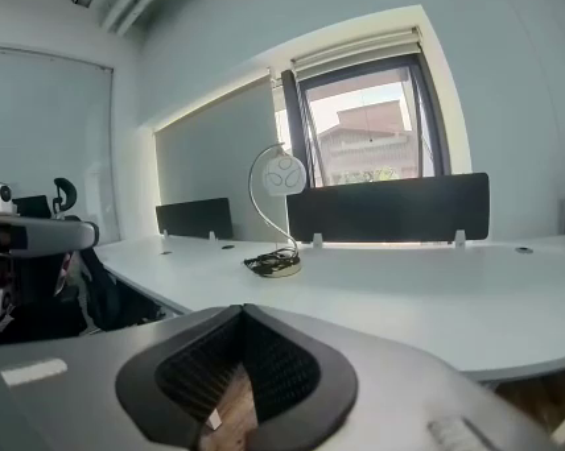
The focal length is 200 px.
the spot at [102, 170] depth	1166mm.
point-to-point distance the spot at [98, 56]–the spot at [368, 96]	2176mm.
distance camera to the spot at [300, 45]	796mm.
